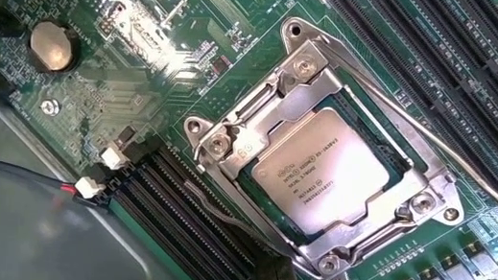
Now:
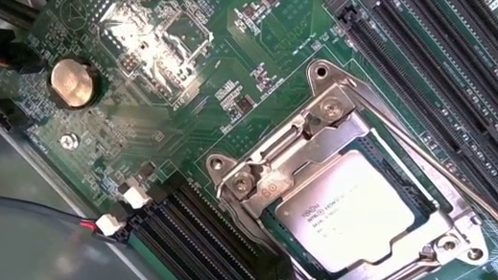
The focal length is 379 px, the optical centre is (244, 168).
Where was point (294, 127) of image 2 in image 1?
[268, 85]
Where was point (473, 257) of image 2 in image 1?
[449, 218]
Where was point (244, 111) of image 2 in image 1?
[220, 72]
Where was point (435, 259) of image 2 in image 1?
[411, 220]
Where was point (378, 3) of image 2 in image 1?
out of view
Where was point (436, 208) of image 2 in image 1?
[410, 166]
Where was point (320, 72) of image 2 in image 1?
[294, 31]
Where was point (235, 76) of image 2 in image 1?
[211, 36]
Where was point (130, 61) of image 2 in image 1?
[107, 24]
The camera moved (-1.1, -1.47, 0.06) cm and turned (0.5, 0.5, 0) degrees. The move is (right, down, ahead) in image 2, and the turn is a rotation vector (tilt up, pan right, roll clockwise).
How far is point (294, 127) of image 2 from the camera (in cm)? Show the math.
Same point in image 1: (268, 85)
Lens distortion: small
Without the rotation = (268, 85) rotated by (-0.5, -0.5, 0) degrees = (265, 89)
Parallax in y = 89 − 127 = -38 px
Pixels from centre = 89 − 168 = -79 px
Depth = (focal length × move down − pixels from centre × move ahead) ÷ parallax = (379 × (-1.47) − (-79) × 0.06) ÷ (-38) = (-557.13 − (-4.74)) ÷ (-38) = -552.39 ÷ (-38) = 14.5 cm
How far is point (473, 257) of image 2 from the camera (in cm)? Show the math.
Same point in image 1: (449, 218)
Lens distortion: small
Without the rotation = (449, 218) rotated by (-0.5, -0.5, 0) degrees = (445, 221)
Parallax in y = 221 − 257 = -36 px
Pixels from centre = 221 − 168 = 53 px
Depth = (focal length × move down − pixels from centre × move ahead) ÷ parallax = (379 × (-1.47) − 53 × 0.06) ÷ (-36) = (-557.13 − 3.18) ÷ (-36) = -560.31 ÷ (-36) = 15.6 cm
